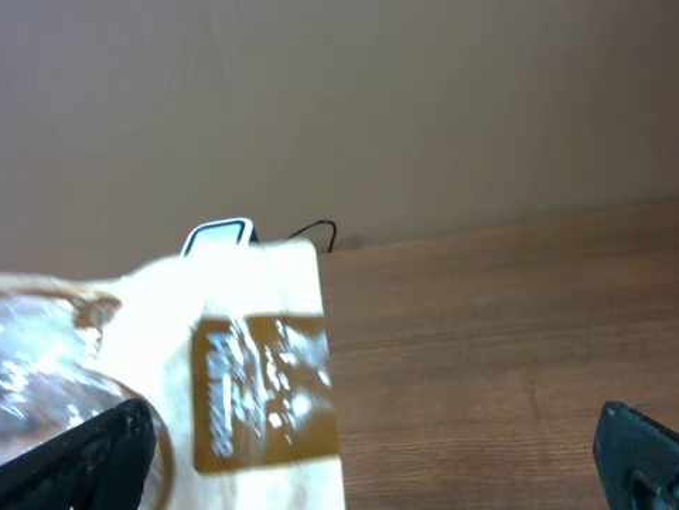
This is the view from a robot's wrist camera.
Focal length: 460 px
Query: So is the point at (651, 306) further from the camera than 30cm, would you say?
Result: Yes.
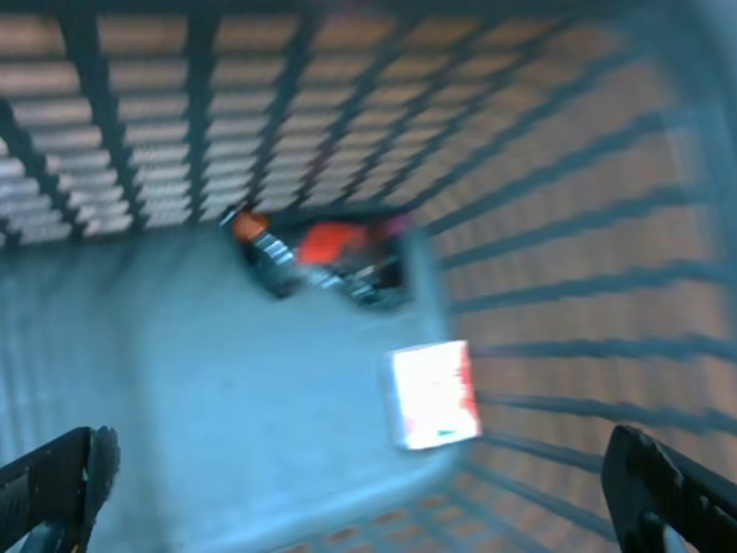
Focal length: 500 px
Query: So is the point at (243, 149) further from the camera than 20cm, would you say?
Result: Yes.
